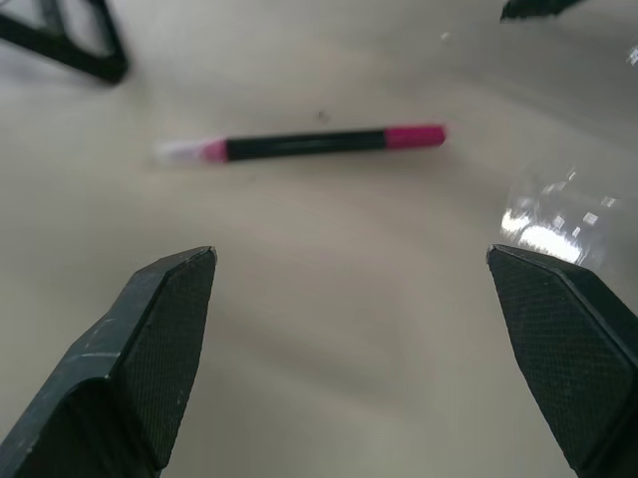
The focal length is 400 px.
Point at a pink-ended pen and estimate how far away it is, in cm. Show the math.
Location: (226, 149)
Opposite edges: (158, 154), (445, 135)
Span in pixels = √((445 - 158)² + (154 - 135)²) = 288 px
Physical span ≈ 13.6 cm
Distance = focal length × physical span / span in pixels = 400 × 13.6 / 288 = 18.9 cm
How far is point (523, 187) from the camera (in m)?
0.187
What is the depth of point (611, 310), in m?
0.064
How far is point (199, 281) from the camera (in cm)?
8.9
